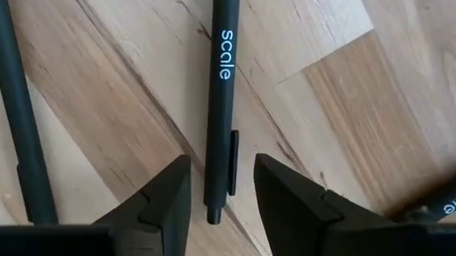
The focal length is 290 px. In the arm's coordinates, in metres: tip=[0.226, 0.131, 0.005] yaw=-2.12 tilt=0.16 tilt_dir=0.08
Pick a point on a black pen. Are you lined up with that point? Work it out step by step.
Black pen: pixel (221, 91)
Spot straight below the gripper: (227, 156)
Error right in the picture ≈ -0.003 m
Error up in the picture ≈ 0.028 m
Picture right, in the arm's axes = (cos(yaw), sin(yaw)) = (cos(-2.12), sin(-2.12)) = (-0.522, -0.853)
Picture up, in the arm's axes = (-sin(yaw), cos(yaw)) = (0.853, -0.522)
Move = error right × picture right + error up × picture up = -0.003 × (-0.522, -0.853) + 0.028 × (0.853, -0.522) = (0.025, -0.012) m
Goal = tip + move = (0.226, 0.131) + (0.025, -0.012) = (0.251, 0.119) m
Distance to move = √(0.025² + (-0.012)²) = 0.028 m
Lined up (within 0.02 m)? 0.028 ≥ 0.02, so no
